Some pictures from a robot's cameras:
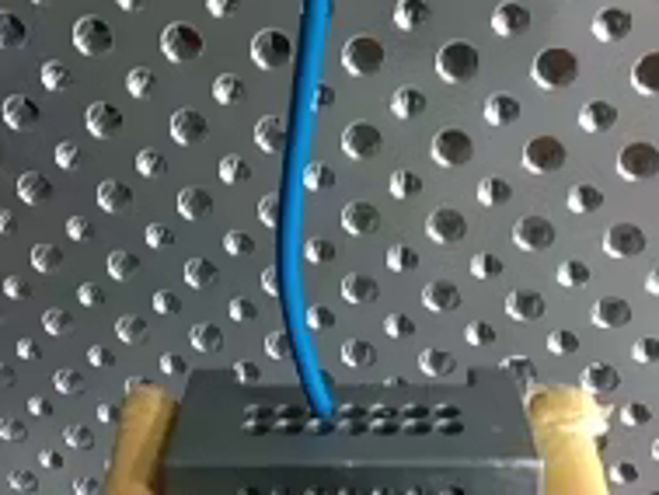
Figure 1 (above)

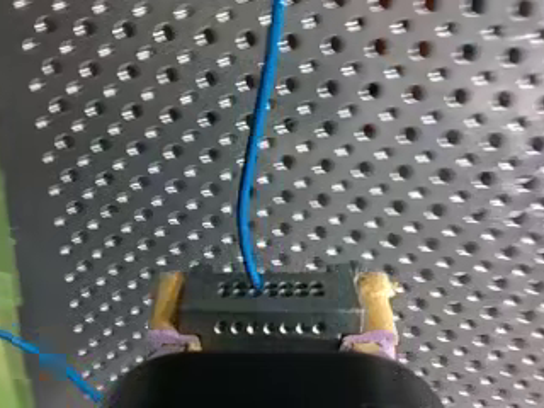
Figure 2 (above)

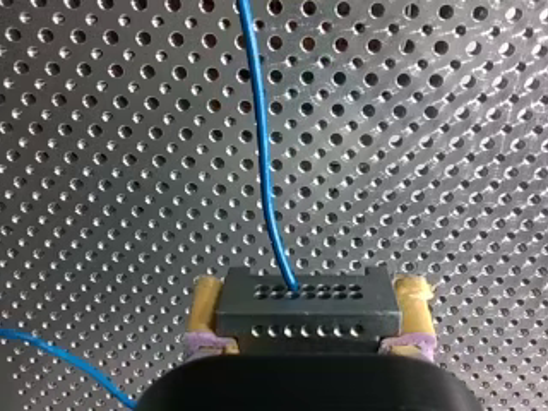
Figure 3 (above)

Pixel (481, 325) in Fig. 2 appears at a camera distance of 296 mm.
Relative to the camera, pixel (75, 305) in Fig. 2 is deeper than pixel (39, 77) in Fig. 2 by 63 mm.
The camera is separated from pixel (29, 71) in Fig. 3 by 337 mm.
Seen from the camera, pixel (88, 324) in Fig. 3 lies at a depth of 432 mm.
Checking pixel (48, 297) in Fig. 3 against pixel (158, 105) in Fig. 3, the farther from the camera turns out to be pixel (48, 297) in Fig. 3.
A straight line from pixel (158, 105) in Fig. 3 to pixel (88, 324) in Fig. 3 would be 200 mm long.
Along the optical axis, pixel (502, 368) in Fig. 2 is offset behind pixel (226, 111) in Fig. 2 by 48 mm.
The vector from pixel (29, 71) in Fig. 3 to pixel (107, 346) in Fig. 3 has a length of 229 mm.
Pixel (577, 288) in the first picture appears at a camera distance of 244 mm.
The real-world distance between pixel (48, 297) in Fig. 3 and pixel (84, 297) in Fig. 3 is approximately 30 mm.
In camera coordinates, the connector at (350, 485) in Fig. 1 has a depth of 112 mm.
